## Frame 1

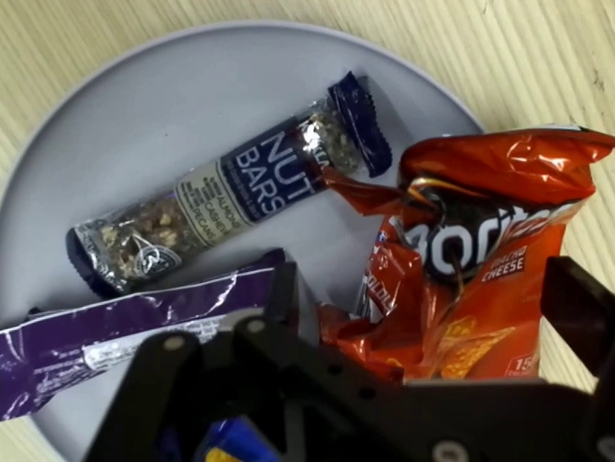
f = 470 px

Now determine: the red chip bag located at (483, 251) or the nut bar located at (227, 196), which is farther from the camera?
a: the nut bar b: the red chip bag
a
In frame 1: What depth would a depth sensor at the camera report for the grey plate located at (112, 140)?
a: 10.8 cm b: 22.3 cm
b
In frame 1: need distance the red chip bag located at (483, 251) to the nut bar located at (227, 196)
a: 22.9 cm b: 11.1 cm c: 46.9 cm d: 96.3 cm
b
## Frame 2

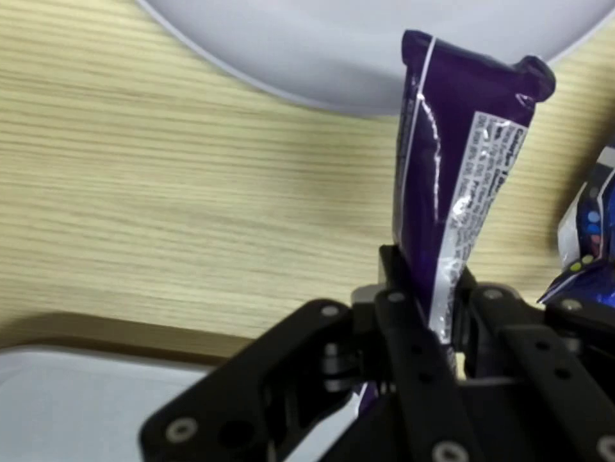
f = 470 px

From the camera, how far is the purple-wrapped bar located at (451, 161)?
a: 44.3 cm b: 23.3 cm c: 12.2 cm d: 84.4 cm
c
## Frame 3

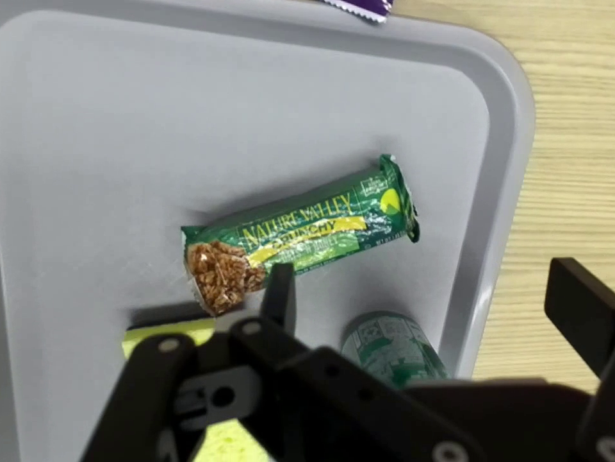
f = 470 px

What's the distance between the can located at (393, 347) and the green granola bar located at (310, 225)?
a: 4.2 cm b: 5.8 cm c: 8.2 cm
c
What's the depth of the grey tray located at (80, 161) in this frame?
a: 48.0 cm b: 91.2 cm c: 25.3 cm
c
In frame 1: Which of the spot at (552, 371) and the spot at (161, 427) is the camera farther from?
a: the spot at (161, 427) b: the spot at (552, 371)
b
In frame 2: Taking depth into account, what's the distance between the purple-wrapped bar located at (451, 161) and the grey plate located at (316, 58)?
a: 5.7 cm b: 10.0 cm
b
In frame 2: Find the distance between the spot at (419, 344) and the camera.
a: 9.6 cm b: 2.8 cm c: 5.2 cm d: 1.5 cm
a
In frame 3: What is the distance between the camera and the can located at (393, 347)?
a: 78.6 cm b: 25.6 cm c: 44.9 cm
b
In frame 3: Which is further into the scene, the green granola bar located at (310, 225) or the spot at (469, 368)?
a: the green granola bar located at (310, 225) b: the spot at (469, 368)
b
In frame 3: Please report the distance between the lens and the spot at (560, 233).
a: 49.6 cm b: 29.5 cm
b
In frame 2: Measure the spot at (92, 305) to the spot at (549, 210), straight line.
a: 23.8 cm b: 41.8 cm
a
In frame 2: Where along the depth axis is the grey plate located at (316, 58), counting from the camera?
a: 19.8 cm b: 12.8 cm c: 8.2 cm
a
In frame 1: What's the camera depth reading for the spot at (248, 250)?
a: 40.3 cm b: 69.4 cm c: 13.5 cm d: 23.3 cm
d
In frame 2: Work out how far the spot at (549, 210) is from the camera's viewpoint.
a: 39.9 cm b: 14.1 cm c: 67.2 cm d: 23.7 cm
d
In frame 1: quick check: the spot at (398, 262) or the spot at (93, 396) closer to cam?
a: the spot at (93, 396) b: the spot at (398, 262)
b
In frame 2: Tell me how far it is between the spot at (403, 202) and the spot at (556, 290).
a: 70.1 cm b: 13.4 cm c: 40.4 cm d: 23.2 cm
b
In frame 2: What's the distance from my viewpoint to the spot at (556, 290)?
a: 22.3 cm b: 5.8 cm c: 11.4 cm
a
